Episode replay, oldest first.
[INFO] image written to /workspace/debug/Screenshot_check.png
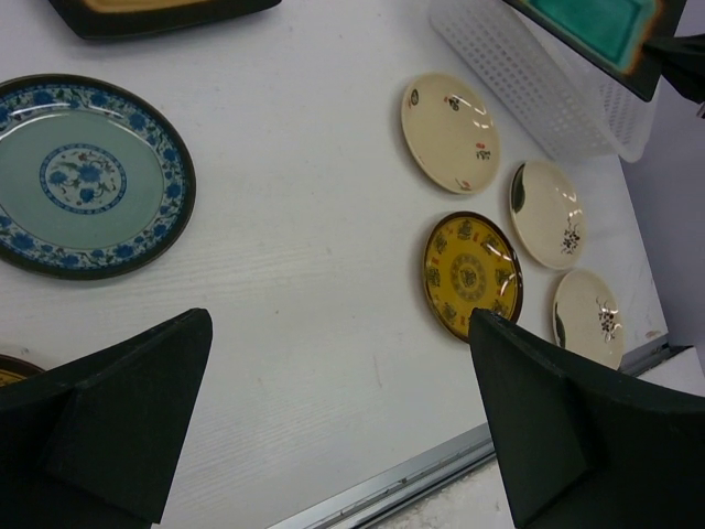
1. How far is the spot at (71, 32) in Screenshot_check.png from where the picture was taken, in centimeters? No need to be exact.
32
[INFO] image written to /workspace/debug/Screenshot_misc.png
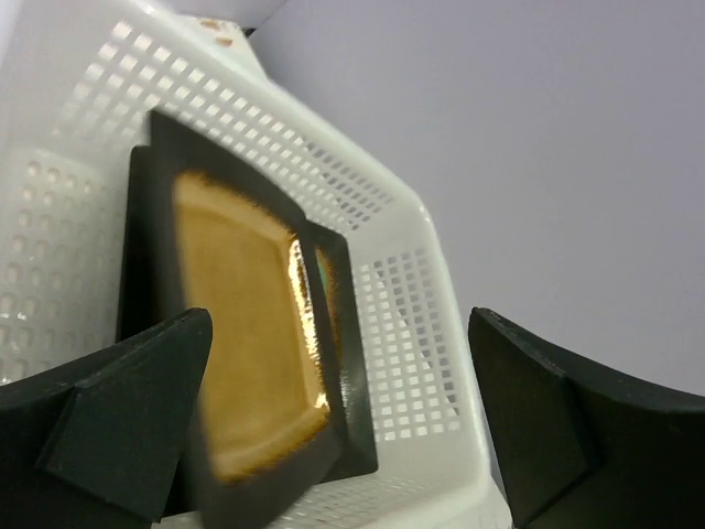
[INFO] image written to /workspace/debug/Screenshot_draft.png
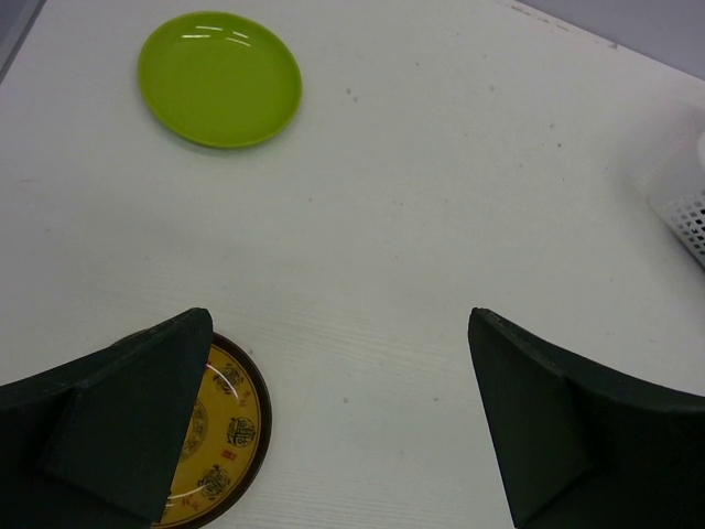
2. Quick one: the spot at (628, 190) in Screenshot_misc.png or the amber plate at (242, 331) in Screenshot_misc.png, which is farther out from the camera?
spot at (628, 190) in Screenshot_misc.png
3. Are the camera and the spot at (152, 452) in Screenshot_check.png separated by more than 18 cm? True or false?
false
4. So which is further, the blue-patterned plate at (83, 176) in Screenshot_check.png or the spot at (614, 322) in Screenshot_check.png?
spot at (614, 322) in Screenshot_check.png
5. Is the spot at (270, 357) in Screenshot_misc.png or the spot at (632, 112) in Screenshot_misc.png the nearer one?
spot at (270, 357) in Screenshot_misc.png
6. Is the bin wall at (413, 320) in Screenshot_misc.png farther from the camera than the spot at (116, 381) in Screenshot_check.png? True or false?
true
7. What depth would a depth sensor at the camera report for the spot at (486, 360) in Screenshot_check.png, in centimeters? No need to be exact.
13
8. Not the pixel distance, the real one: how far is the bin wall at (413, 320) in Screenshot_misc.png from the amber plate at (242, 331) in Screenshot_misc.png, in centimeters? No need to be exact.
18
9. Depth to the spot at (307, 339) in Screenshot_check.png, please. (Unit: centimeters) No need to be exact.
37
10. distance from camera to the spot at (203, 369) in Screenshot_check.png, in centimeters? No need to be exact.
14
